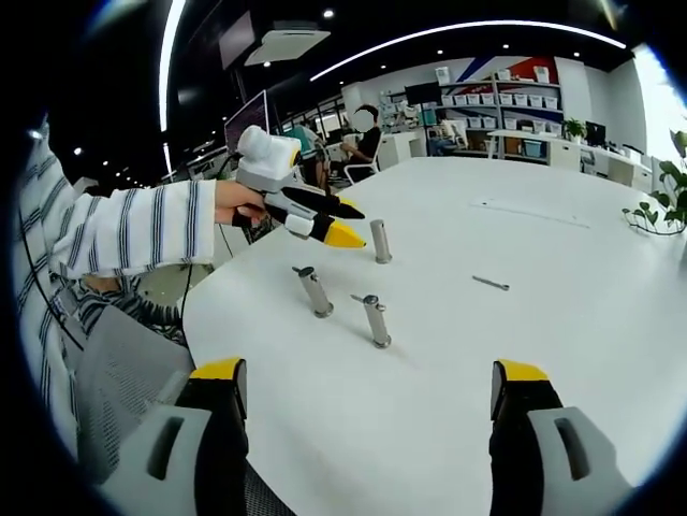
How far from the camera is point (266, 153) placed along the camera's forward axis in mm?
222

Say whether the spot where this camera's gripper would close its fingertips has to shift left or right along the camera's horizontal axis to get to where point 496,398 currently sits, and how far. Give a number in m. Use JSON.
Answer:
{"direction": "right", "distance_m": 0.058}

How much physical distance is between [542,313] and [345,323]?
231 mm

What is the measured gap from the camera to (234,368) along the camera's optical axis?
0.090m

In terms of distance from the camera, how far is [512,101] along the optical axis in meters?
2.953

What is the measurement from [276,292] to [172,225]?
19.1 centimetres

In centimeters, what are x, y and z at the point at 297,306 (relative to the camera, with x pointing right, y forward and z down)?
(-8.3, 30.1, 6.1)

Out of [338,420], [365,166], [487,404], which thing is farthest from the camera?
[365,166]

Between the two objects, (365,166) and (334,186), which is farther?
(334,186)

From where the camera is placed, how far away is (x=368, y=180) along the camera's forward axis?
81.1 cm

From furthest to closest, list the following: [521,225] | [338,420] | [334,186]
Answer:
1. [334,186]
2. [521,225]
3. [338,420]

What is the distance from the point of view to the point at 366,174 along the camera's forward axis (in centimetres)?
219.7

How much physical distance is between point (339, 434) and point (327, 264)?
0.877 ft

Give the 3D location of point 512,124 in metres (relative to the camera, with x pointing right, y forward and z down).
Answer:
(3.243, 3.274, -2.901)

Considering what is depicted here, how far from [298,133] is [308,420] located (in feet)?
6.479

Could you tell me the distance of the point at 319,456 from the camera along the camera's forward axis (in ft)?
0.434

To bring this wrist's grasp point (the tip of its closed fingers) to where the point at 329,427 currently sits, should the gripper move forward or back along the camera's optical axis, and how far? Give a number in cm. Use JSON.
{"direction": "forward", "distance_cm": 3.0}

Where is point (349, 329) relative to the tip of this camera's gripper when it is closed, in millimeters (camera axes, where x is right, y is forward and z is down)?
(-14, 122, 13)

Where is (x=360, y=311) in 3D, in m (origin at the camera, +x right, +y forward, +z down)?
(0.003, 0.269, 0.058)

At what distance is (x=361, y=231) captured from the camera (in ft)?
1.481

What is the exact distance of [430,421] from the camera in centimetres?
14.1

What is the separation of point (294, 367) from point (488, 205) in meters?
0.469

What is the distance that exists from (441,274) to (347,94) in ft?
21.502

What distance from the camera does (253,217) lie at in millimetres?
268

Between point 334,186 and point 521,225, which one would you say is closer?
point 521,225

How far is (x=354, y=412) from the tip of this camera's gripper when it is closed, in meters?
0.077
